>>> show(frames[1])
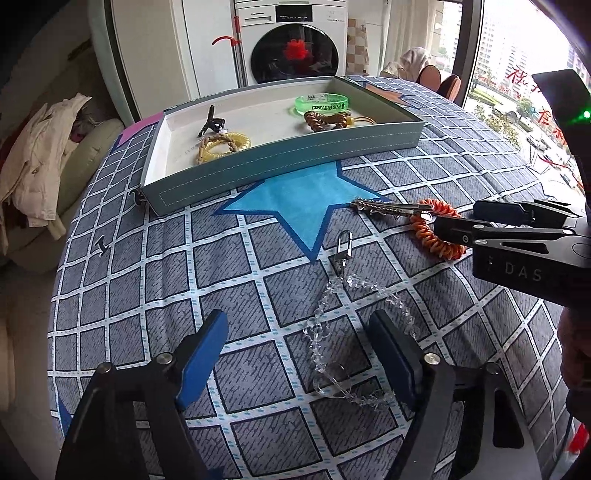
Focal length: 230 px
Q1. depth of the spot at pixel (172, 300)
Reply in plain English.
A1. In camera coordinates, the spot at pixel (172, 300) has a depth of 131 mm.

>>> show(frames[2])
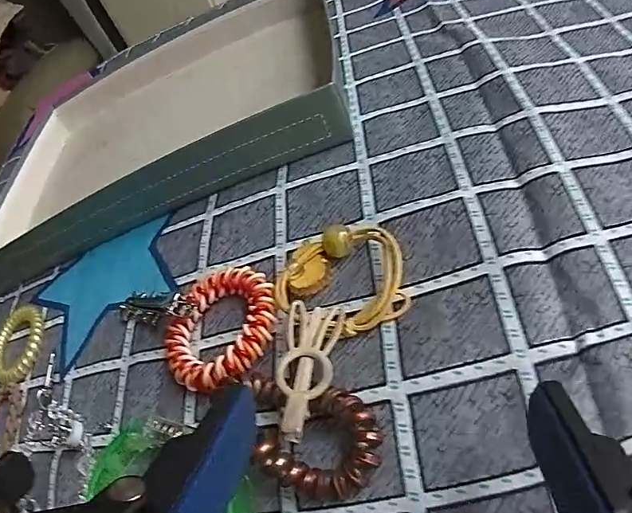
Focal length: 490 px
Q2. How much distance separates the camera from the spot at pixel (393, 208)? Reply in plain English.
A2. Along the camera's viewing axis, the spot at pixel (393, 208) is 210 mm out.

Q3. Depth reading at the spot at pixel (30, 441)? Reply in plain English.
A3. The z-distance from the camera to the spot at pixel (30, 441) is 219 mm.

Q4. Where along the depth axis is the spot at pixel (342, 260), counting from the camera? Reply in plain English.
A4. The spot at pixel (342, 260) sits 207 mm from the camera.

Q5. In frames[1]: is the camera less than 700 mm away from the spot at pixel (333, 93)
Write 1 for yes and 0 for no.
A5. 1

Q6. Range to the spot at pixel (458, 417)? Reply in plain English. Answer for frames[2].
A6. The spot at pixel (458, 417) is at a depth of 147 mm.

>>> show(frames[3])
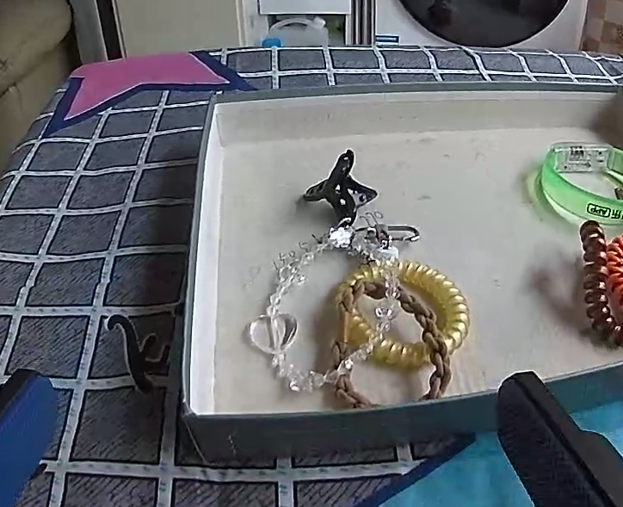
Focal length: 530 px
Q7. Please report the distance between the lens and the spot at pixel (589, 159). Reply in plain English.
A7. The spot at pixel (589, 159) sits 296 mm from the camera.

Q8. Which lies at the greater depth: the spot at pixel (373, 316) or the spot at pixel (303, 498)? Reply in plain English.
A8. In terms of distance to the camera, between the spot at pixel (373, 316) and the spot at pixel (303, 498) the larger belongs to the spot at pixel (373, 316).

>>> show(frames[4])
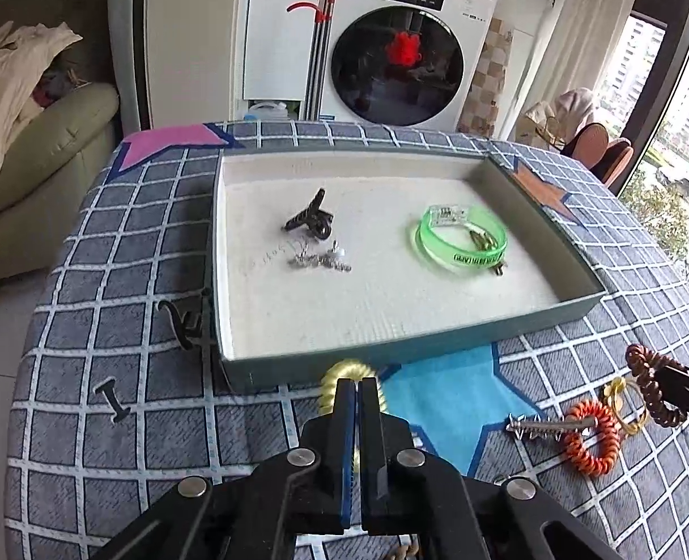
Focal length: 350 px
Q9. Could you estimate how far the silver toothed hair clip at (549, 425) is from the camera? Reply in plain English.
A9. Measured from the camera, the silver toothed hair clip at (549, 425) is 176 mm away.

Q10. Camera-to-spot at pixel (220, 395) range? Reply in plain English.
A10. The distance from the camera to the spot at pixel (220, 395) comes out to 178 mm.

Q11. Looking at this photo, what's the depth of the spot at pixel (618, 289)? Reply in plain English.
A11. Measured from the camera, the spot at pixel (618, 289) is 291 mm away.

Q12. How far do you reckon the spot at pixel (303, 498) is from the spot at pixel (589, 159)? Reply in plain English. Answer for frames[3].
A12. Measured in 3D, the distance from the spot at pixel (303, 498) to the spot at pixel (589, 159) is 258 mm.

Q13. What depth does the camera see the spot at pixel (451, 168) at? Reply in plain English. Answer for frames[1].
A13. As far as I can tell, the spot at pixel (451, 168) is 206 mm from the camera.

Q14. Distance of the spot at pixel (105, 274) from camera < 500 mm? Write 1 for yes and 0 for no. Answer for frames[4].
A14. 1

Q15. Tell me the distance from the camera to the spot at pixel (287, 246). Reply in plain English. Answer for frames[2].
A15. As far as I can tell, the spot at pixel (287, 246) is 223 mm from the camera.

